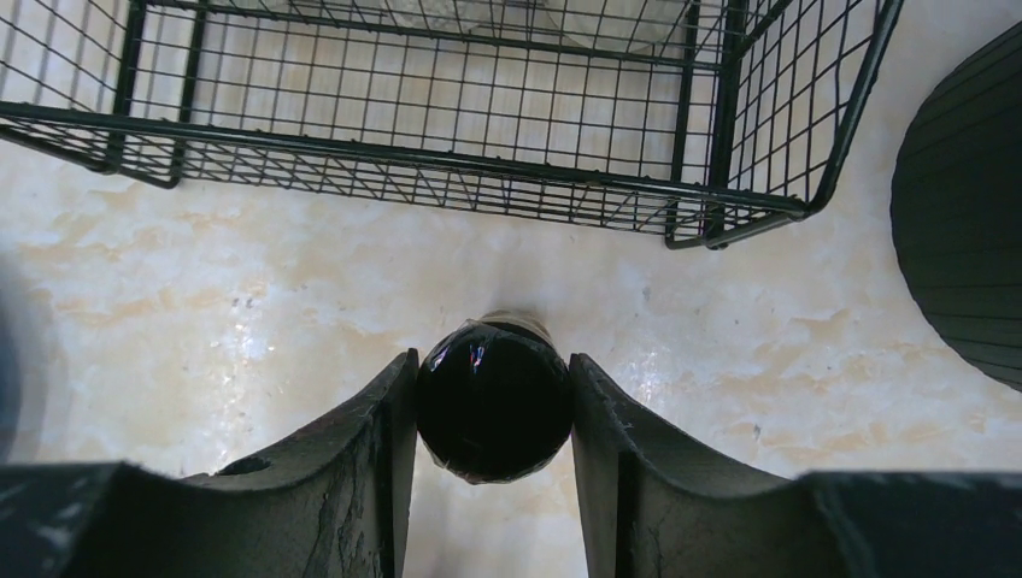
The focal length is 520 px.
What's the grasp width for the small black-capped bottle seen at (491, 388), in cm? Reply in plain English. In reality, the small black-capped bottle seen at (491, 388) is 3.9 centimetres wide.
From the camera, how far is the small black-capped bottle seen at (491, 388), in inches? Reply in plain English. The small black-capped bottle seen at (491, 388) lies at roughly 5.0 inches from the camera.
